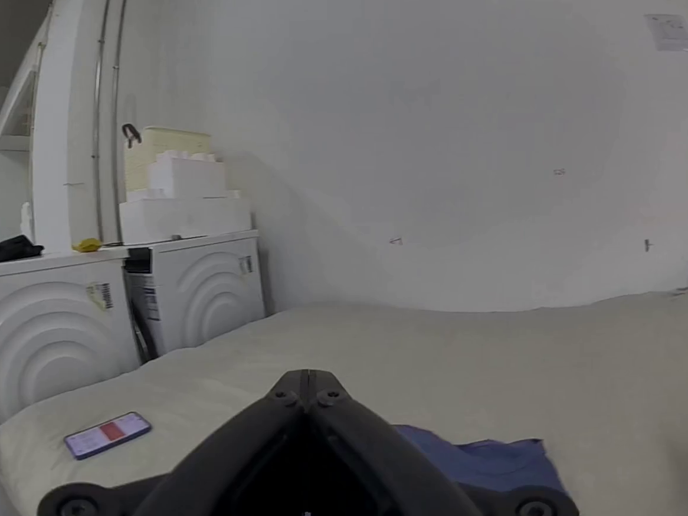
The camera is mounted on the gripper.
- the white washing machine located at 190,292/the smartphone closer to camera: The smartphone
